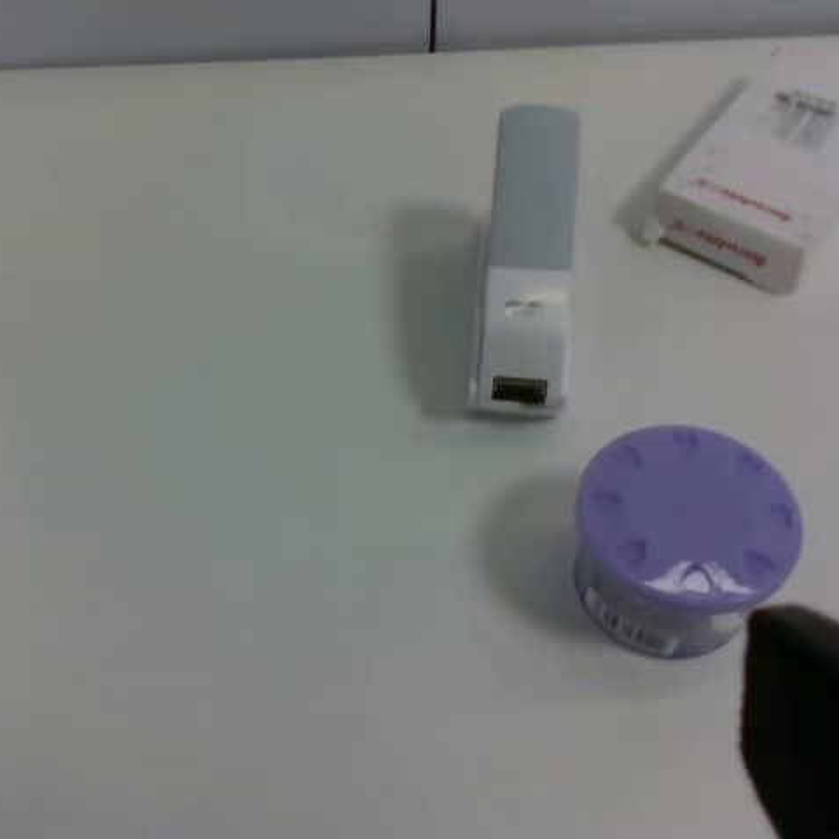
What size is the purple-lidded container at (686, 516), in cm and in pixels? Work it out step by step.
Physical size ≈ 8.5 cm
Opposite edges: (688, 427), (688, 656)
Apparent size = 656 − 427 = 229 px
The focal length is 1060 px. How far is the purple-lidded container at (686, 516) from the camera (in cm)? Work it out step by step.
Distance from the camera = focal length × physical size / apparent size = 1060 × 8.5 / 229 = 39.3 cm
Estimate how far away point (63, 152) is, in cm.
60.4
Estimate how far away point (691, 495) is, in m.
0.381
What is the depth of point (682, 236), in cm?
53.4
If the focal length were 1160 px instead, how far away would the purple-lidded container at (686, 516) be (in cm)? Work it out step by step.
Distance from the camera = focal length × physical size / apparent size = 1160 × 8.5 / 229 = 43.1 cm
